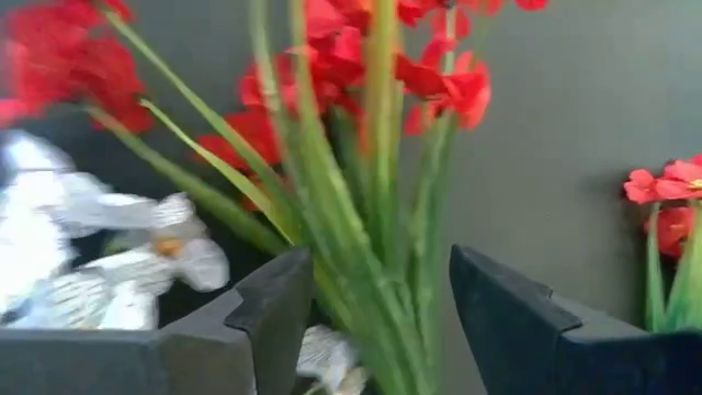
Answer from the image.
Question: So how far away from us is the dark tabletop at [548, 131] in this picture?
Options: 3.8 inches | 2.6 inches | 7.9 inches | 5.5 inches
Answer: 7.9 inches

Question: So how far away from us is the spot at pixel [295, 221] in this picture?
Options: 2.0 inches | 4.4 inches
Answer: 4.4 inches

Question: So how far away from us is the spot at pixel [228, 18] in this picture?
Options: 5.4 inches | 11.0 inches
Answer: 5.4 inches

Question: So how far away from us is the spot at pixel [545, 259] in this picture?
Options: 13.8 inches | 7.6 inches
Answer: 7.6 inches

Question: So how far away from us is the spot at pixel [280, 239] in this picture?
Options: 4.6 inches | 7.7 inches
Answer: 4.6 inches

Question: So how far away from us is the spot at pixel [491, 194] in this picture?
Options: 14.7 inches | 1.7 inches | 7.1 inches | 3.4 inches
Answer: 7.1 inches

